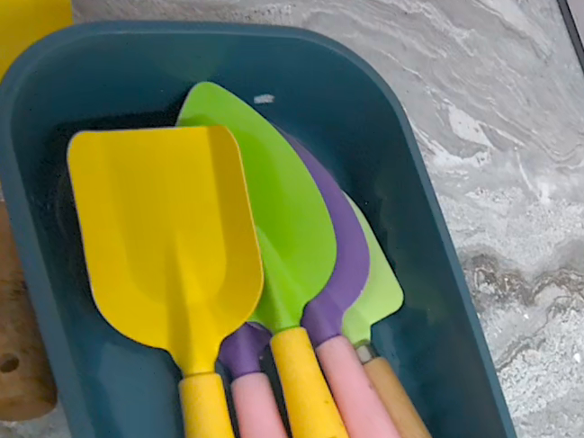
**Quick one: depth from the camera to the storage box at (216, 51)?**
307 mm

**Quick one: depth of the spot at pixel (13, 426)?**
273 mm

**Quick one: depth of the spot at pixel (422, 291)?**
304 mm

